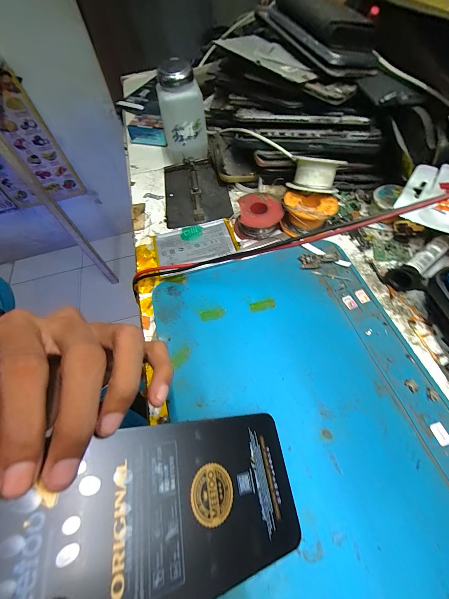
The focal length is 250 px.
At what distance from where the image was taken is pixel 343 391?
18.9cm

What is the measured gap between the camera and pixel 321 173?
242 millimetres

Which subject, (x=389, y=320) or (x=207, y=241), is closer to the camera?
(x=389, y=320)

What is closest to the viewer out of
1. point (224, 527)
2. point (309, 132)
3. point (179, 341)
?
point (224, 527)

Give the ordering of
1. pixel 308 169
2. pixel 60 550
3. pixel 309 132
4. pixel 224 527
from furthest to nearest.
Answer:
pixel 309 132
pixel 308 169
pixel 224 527
pixel 60 550

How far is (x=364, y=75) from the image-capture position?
26.4 centimetres

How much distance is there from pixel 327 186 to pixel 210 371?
0.696 feet

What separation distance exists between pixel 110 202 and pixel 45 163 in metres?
0.32

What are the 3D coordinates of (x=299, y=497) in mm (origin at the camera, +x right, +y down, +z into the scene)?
(47, 126, 159)

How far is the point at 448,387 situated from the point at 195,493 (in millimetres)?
197

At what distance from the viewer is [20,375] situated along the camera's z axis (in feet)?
0.31

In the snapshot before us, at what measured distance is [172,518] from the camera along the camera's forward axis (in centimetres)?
11.4

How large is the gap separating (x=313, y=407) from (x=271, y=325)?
0.07 metres

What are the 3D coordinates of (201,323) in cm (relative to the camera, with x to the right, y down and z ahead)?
(-2.1, 2.2, 22.5)

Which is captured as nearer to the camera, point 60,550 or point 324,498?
point 60,550

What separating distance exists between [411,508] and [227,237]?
25.3 centimetres

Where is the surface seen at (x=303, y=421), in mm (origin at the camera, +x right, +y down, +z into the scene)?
(57, 88, 181)

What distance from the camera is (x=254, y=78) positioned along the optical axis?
29.7 cm

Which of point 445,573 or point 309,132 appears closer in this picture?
point 445,573

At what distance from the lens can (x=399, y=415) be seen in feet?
0.59

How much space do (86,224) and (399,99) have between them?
169.4cm

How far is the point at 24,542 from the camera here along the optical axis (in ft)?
0.28

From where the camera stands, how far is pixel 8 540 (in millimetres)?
85
